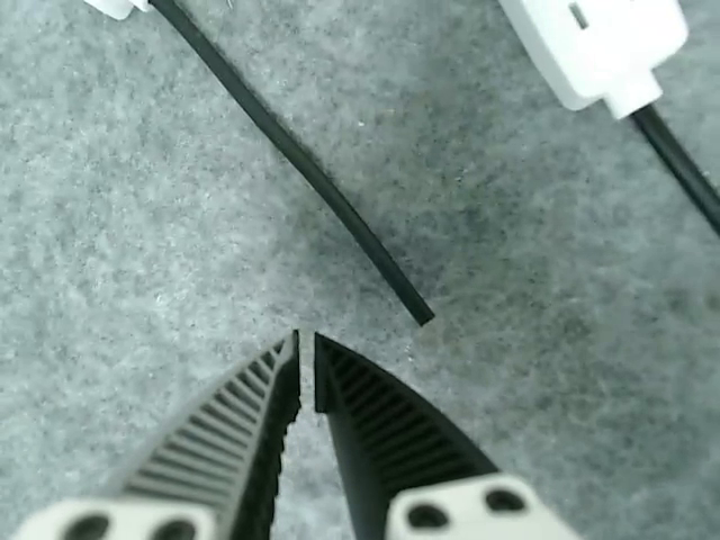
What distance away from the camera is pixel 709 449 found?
12.9 cm

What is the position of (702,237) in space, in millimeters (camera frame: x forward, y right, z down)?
(123, 84, -7)

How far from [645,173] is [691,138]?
0.012 meters

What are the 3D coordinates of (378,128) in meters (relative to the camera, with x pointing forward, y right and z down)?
(0.129, 0.007, -0.035)

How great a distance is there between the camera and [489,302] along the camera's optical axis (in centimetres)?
13.2

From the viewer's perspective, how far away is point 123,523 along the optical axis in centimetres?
6.7

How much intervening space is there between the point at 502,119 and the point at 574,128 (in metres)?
0.017

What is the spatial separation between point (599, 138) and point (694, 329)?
52mm

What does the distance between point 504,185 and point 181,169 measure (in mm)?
85

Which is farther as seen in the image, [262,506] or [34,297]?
[34,297]

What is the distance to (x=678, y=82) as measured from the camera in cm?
11.6

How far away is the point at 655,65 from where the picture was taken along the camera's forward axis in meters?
0.110

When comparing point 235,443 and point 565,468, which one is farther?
point 565,468

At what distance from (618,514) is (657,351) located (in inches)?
1.81

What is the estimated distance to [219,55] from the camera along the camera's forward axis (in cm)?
13.4

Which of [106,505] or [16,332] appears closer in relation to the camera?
[106,505]

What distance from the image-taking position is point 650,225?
124mm

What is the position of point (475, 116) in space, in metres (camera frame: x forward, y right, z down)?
(0.126, 0.031, -0.037)

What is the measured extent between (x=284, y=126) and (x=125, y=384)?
0.292ft

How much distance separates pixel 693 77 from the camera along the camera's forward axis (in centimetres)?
11.5

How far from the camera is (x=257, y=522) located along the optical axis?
0.083 metres
